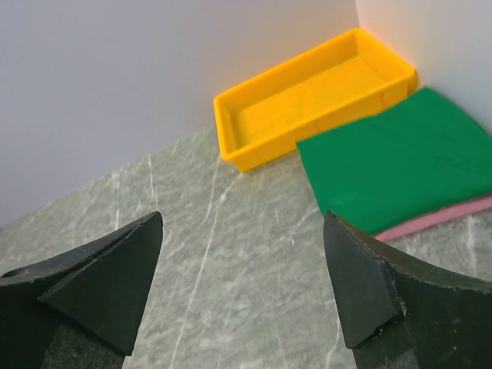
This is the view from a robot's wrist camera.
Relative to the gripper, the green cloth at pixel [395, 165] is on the right.
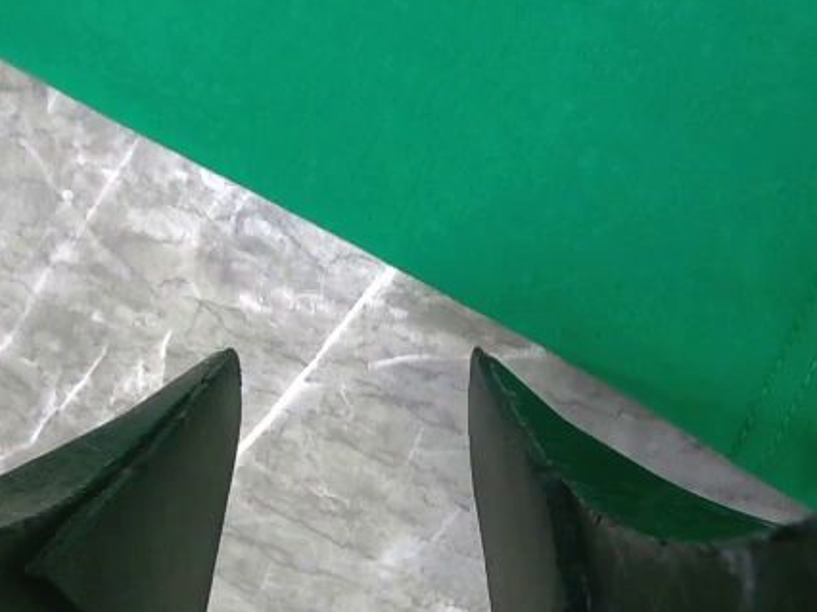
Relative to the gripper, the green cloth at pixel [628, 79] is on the right.
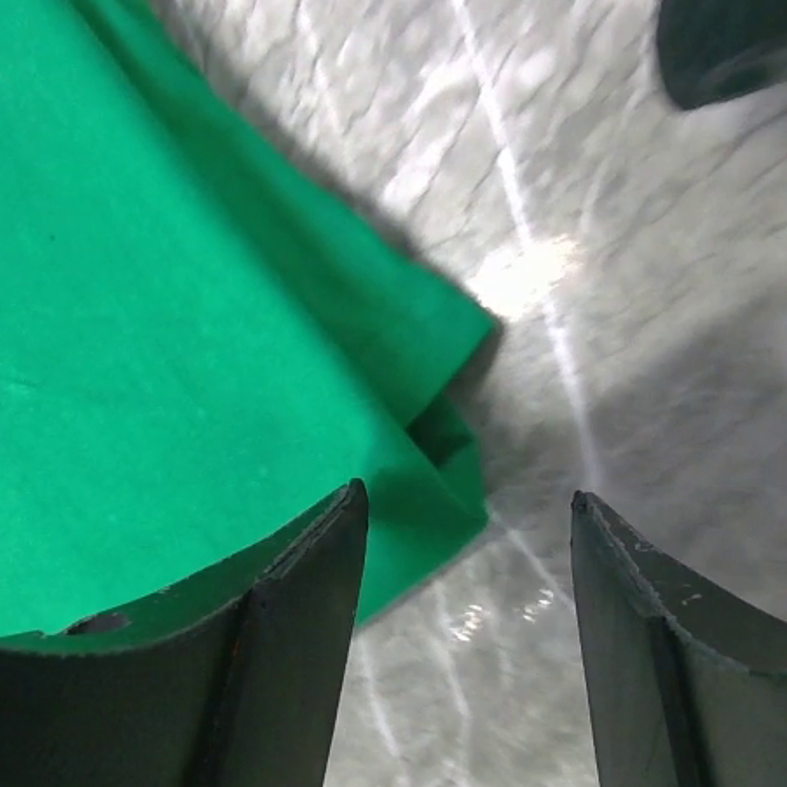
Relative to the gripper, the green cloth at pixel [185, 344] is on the left.
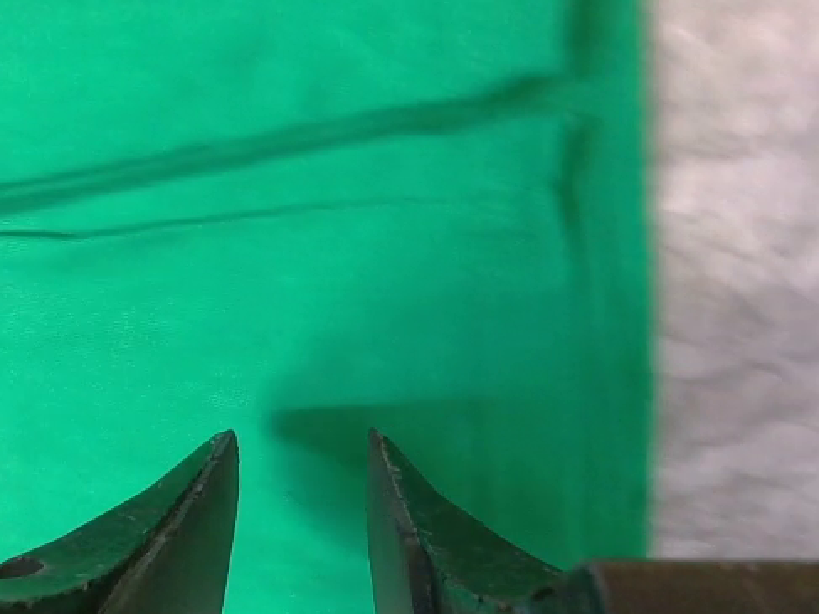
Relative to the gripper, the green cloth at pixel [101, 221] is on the left.
